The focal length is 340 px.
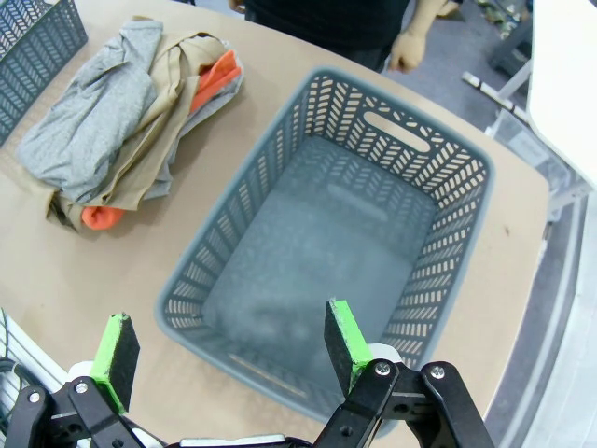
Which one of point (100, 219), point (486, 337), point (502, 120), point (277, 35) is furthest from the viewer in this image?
point (502, 120)

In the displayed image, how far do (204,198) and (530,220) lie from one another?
478 millimetres

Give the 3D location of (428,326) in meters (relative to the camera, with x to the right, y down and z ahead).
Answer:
(0.119, 0.085, 0.286)

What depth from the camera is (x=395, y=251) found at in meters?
0.409

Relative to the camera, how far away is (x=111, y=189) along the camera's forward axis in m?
0.306

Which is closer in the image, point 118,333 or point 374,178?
point 118,333

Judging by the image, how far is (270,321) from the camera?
1.238 ft

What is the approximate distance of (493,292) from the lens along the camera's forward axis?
1.340 feet

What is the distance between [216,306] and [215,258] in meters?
0.073

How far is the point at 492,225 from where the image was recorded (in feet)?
1.421

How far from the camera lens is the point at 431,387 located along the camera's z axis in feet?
0.282

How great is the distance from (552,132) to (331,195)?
49.4cm

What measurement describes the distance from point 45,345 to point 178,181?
29.1 cm

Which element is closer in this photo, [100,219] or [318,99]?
[100,219]

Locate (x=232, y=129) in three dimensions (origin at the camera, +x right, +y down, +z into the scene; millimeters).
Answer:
(-88, -140, 441)

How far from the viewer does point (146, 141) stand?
1.062 feet

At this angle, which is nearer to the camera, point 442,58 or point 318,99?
point 318,99

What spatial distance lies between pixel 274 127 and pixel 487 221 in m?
0.329

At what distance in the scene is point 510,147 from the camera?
4.977 feet

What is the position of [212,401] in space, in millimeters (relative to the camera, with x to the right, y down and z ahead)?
(-98, 195, 352)

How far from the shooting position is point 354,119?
1.257ft

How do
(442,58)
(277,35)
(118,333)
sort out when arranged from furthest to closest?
1. (442,58)
2. (277,35)
3. (118,333)

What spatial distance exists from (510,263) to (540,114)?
13.61 inches
